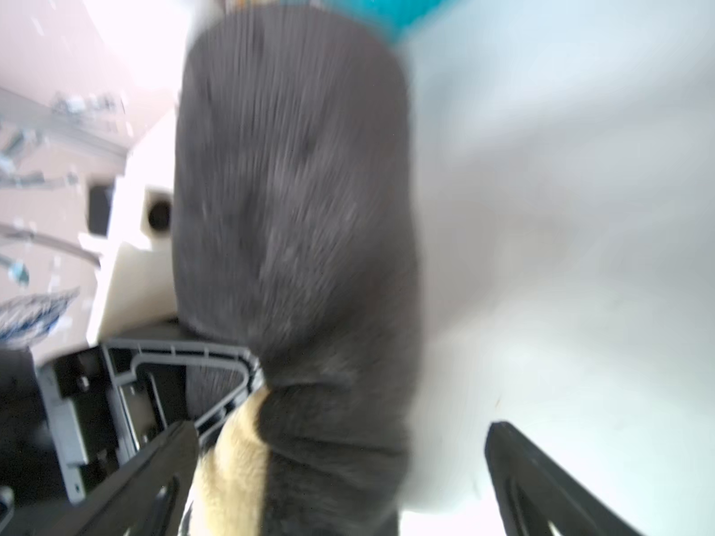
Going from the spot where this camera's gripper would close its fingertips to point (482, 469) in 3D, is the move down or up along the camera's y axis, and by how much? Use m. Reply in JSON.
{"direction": "down", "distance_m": 0.057}

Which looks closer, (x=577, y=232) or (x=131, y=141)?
(x=577, y=232)

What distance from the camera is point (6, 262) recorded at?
54.5cm

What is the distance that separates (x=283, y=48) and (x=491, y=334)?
0.172 meters

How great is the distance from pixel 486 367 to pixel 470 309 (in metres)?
0.032

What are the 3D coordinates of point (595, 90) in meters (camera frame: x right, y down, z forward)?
(0.131, -0.092, 0.176)

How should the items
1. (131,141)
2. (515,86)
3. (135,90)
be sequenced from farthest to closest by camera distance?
(131,141)
(135,90)
(515,86)

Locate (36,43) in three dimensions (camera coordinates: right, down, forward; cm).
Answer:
(-52.9, -34.5, 45.2)

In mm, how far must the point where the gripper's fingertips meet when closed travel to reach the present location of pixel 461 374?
119

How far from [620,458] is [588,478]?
0.054 ft

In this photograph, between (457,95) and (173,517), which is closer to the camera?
(173,517)

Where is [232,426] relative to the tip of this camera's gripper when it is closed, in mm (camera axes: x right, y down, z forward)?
(-44, 9, 21)

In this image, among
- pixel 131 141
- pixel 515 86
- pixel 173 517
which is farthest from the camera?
pixel 131 141

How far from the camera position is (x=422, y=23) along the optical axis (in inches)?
9.73

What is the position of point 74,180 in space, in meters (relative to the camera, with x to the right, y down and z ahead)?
(-0.627, -0.180, 0.617)

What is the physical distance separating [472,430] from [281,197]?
0.553 ft

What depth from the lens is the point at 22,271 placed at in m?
0.561

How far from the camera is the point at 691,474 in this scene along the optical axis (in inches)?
5.40

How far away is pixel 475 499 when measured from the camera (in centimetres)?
17.7

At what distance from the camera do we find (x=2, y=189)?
0.537 meters

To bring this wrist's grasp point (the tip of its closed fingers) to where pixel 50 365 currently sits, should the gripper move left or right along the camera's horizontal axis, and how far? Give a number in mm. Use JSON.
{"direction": "left", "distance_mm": 135}

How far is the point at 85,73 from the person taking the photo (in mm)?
504

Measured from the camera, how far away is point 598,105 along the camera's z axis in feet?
0.573

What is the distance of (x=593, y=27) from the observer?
182 millimetres

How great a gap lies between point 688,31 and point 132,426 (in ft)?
1.021

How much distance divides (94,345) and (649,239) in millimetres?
264

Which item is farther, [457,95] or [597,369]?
[457,95]
